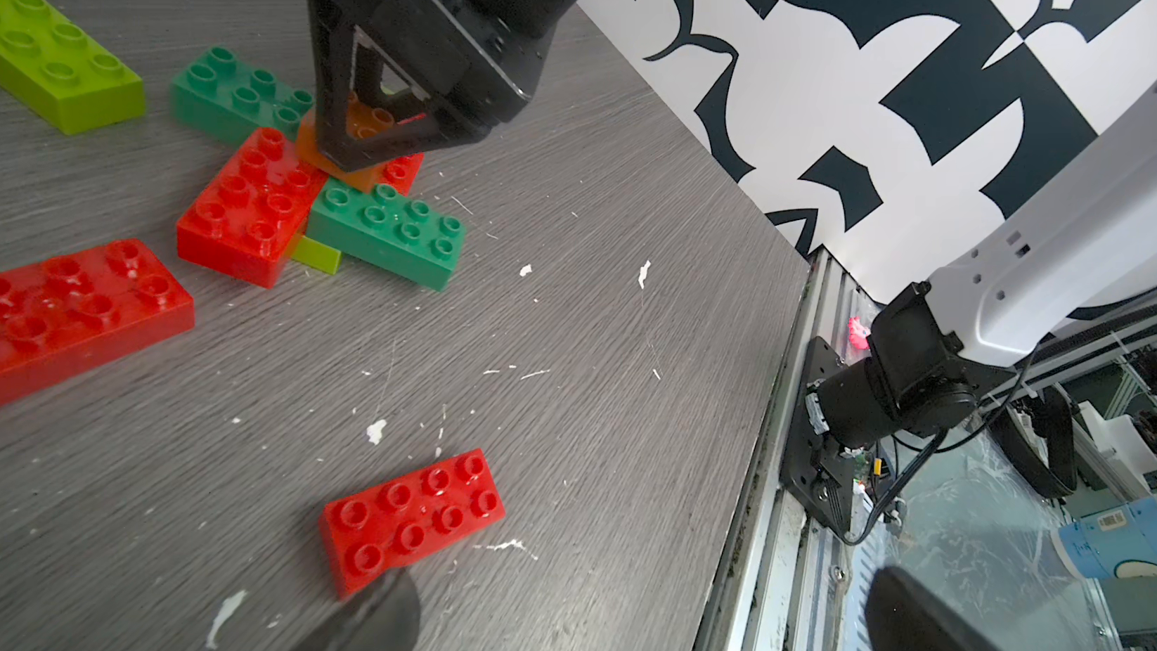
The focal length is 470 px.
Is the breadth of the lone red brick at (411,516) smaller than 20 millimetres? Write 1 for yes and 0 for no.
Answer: 0
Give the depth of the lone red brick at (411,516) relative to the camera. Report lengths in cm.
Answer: 18.9
